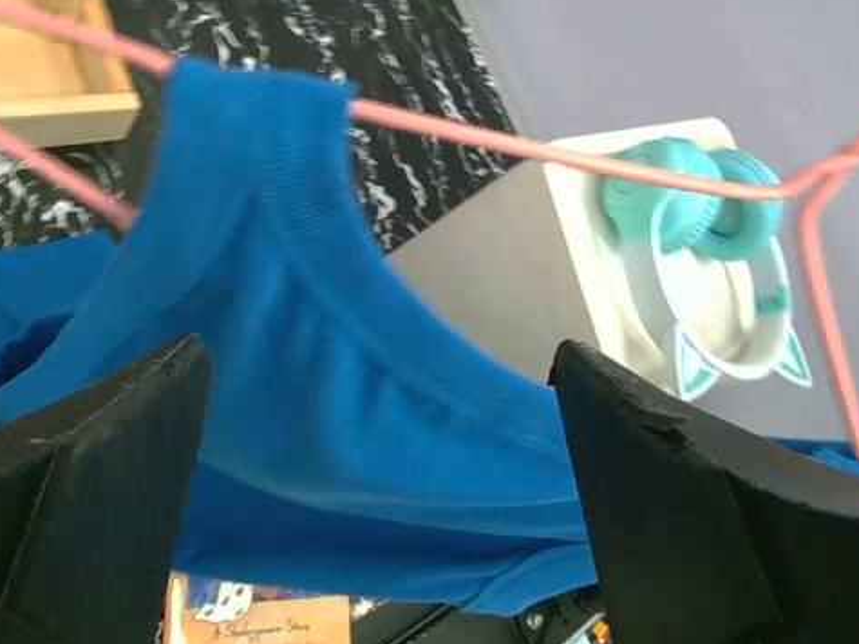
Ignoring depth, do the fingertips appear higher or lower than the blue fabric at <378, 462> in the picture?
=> The fingertips are higher in the picture.
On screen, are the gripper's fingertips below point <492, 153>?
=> Yes.
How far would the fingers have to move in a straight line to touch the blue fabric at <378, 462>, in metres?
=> I estimate 0.085 m.
